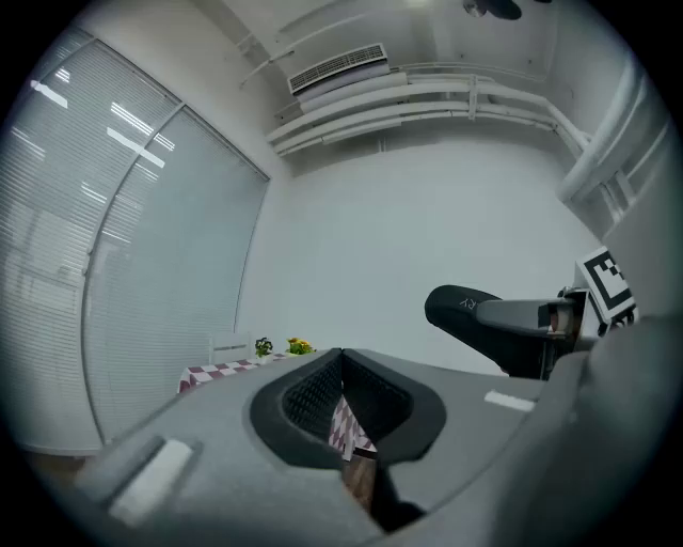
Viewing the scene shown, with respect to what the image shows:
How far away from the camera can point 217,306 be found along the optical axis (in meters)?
1.014

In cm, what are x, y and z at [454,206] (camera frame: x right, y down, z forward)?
(83.3, -48.5, 101.0)

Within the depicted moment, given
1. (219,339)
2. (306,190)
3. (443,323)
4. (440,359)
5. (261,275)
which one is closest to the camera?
(443,323)

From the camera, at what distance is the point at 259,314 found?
138.8 cm

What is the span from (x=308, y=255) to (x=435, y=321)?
4.129 ft

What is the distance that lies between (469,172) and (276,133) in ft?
6.032

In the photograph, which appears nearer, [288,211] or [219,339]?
[219,339]

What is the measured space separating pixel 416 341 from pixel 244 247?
4.916 feet

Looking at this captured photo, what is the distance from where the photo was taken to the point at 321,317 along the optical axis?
3.855ft

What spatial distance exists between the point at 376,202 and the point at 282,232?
96.7 cm

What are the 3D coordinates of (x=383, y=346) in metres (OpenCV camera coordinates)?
(0.268, 0.484, 0.967)

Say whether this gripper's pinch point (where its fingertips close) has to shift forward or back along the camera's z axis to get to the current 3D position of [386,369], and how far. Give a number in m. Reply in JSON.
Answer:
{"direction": "back", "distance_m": 0.033}

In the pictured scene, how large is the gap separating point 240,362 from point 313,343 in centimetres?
53.1

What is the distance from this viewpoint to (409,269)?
1.034 metres

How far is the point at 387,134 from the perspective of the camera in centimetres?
145.0

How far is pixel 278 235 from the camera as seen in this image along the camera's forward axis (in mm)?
1589

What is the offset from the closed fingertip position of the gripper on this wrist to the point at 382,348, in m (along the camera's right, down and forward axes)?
(0.253, 0.445, 0.856)

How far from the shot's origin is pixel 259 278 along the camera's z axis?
4.644 feet

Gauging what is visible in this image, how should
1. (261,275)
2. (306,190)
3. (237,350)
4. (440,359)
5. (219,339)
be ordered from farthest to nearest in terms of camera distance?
(306,190) → (261,275) → (237,350) → (219,339) → (440,359)

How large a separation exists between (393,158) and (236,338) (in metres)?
2.113

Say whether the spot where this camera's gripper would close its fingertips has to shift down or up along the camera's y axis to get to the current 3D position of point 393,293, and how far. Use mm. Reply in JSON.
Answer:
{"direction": "down", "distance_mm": 89}

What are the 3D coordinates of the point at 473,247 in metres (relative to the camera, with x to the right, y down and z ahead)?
(0.876, -0.164, 0.896)

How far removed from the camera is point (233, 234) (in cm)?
115.0

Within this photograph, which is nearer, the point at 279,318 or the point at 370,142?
the point at 279,318

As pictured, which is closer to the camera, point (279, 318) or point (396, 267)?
point (396, 267)

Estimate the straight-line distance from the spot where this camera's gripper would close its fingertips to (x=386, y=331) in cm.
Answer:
98.0

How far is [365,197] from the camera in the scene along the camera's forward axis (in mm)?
1316
